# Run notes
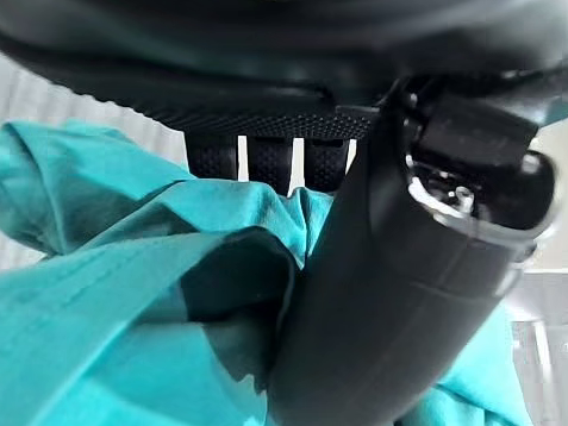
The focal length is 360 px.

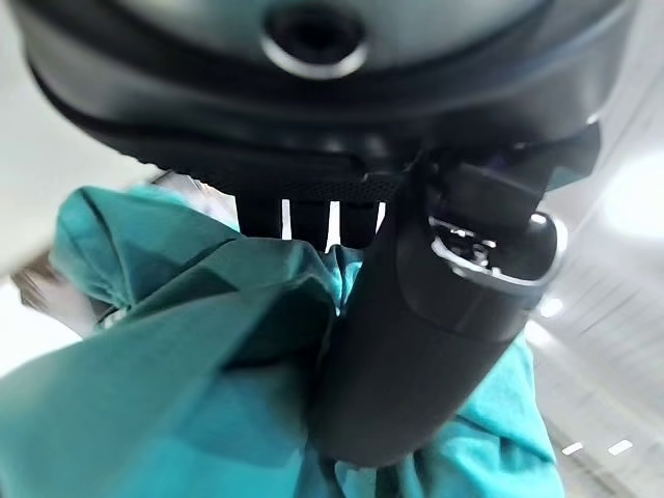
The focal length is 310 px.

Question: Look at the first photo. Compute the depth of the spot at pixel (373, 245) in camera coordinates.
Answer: 6.7 centimeters.

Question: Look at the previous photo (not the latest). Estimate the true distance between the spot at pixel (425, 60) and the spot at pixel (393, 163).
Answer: About 1.8 centimeters, straight-line.

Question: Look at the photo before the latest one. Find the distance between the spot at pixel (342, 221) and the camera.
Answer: Around 7.4 centimeters.

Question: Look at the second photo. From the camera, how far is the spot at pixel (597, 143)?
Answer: The camera is 6.8 centimeters from the spot at pixel (597, 143).

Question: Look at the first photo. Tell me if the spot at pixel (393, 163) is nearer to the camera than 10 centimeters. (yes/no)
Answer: yes

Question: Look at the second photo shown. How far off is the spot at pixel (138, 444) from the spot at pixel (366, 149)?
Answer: It's about 7.2 centimeters.

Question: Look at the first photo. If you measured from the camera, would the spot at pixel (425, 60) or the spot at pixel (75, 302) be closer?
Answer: I'd say the spot at pixel (425, 60).

